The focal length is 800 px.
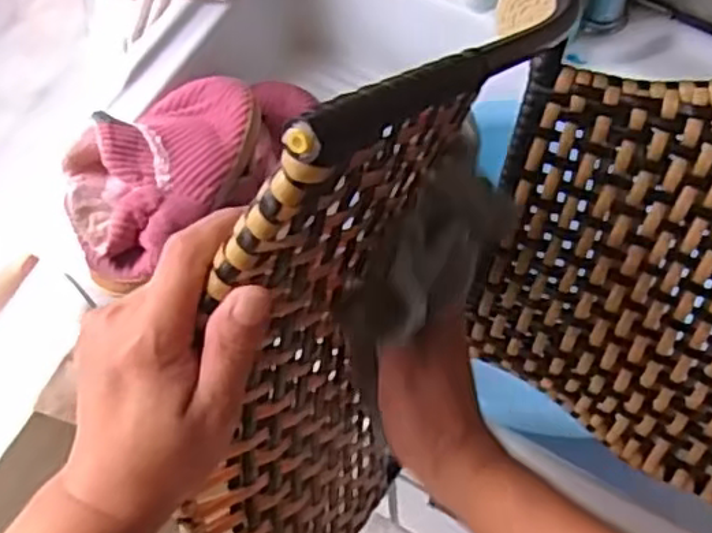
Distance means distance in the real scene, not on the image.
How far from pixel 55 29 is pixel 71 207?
0.46 metres

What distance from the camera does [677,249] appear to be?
1.651ft

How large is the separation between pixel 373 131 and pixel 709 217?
279 mm

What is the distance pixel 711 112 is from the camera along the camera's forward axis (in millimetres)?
451

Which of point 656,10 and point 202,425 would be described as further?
point 656,10

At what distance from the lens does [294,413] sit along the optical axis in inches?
17.04

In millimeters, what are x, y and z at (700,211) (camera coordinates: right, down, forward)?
(214, -34, 481)

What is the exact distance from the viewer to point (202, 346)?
32.2 centimetres

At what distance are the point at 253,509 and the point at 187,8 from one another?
0.56 metres

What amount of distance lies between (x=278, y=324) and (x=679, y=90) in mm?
277

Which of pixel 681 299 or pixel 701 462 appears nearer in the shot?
pixel 681 299

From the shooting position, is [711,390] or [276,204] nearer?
[276,204]

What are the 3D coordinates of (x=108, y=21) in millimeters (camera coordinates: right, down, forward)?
(-312, -311, 1012)

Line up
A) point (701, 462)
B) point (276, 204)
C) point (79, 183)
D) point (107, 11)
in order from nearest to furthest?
1. point (276, 204)
2. point (701, 462)
3. point (79, 183)
4. point (107, 11)

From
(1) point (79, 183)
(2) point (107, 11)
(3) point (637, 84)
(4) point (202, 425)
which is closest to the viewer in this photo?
(4) point (202, 425)

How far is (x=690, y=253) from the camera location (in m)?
0.50

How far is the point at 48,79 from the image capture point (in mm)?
1066

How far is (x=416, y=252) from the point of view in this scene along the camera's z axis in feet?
1.22

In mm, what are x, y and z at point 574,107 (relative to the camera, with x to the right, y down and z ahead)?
(135, -98, 480)

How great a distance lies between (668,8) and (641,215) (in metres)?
0.37

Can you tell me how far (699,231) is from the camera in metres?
0.49

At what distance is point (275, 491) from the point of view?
45.6cm

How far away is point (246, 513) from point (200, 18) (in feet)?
1.82
